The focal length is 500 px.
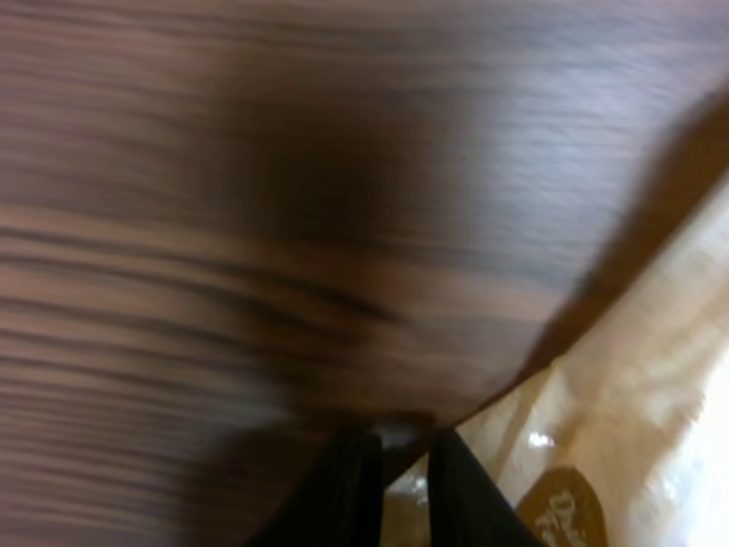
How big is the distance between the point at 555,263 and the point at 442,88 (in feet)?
0.125

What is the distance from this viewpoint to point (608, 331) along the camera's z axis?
9.2cm

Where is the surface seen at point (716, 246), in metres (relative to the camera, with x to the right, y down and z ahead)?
(0.065, -0.005, 0.086)

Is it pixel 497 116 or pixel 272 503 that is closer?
pixel 497 116

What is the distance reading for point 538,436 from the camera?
9.6cm

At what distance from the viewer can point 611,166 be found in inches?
3.40

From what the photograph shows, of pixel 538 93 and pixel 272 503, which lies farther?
pixel 272 503

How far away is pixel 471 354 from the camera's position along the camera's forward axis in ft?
0.316

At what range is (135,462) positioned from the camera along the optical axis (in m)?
0.110

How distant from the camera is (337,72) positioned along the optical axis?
3.47 inches

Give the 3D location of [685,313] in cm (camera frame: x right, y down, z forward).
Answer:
(6.1, 0.8, 8.9)

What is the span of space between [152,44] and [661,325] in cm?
10.7

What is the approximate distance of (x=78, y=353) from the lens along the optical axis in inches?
4.15

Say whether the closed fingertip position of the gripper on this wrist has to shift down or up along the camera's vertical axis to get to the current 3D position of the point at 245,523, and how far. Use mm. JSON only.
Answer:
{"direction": "down", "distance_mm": 21}

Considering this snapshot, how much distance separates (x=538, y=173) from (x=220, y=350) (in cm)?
7.1

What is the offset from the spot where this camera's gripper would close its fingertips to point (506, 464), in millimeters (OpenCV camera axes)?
(23, 5, 3)

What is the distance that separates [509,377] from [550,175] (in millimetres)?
40

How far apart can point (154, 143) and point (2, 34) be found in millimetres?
32

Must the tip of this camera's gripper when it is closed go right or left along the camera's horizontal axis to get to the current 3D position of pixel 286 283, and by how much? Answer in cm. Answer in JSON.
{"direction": "left", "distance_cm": 2.1}

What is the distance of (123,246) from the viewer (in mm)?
99

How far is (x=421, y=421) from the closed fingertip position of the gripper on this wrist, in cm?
0.9

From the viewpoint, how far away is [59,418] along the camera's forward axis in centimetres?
10.9

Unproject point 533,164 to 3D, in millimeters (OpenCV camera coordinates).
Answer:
(31, -20, 88)

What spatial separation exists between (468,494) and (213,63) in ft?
0.272
